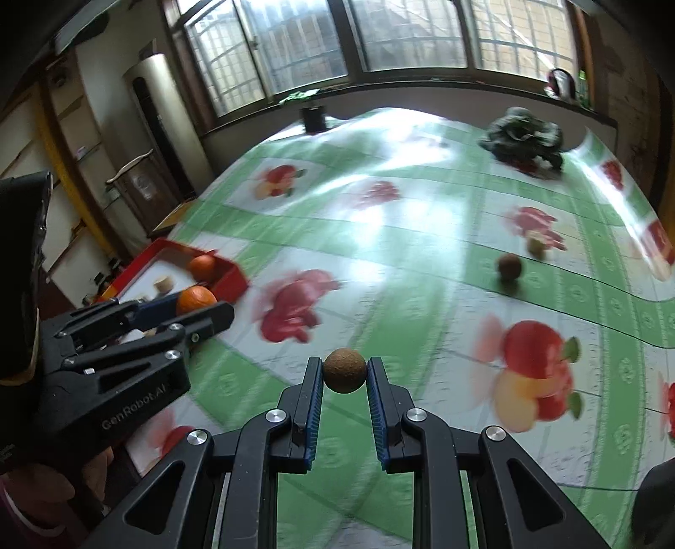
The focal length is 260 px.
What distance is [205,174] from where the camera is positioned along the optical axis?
166.1 centimetres

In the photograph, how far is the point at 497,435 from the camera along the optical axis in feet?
0.204

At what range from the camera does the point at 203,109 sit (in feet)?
4.733

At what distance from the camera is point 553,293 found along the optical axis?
174 millimetres

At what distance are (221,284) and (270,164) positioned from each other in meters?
0.313

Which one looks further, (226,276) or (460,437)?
(226,276)

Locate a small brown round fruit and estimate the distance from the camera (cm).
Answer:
[344,370], 11.2 cm

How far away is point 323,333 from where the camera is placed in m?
0.205

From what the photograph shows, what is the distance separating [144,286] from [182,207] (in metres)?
1.559

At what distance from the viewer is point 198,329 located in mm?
126

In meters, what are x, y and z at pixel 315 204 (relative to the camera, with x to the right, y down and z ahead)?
(-0.036, -0.137, 0.354)

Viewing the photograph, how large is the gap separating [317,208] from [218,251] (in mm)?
154

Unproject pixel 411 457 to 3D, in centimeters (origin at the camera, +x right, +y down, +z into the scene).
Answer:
(2.1, 4.6, 6.4)

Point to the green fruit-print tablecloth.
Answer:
(401, 236)

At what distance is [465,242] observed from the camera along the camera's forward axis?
237 millimetres

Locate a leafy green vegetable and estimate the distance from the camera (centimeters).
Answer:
[523, 137], 30.2 centimeters

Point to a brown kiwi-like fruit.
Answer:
[510, 267]

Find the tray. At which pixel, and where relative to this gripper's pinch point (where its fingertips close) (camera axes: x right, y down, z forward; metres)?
(229,279), offset (-0.111, -0.057, 0.112)

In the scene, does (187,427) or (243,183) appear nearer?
(187,427)

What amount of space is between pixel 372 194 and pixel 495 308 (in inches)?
9.15

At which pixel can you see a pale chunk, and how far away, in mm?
(536, 244), 201 mm

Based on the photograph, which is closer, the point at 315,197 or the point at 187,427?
the point at 187,427

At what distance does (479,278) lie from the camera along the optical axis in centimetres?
20.5
